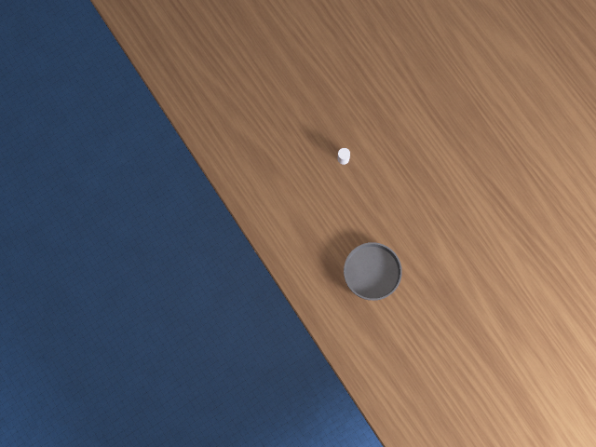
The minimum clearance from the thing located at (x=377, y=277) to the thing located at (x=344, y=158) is 12.9 cm.
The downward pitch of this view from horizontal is 79°.
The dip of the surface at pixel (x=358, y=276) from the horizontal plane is 0°.
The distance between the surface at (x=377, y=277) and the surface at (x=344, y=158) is 18.4 cm.
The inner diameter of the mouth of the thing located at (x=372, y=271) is 8.0 cm.
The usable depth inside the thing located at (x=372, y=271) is 1.5 cm.
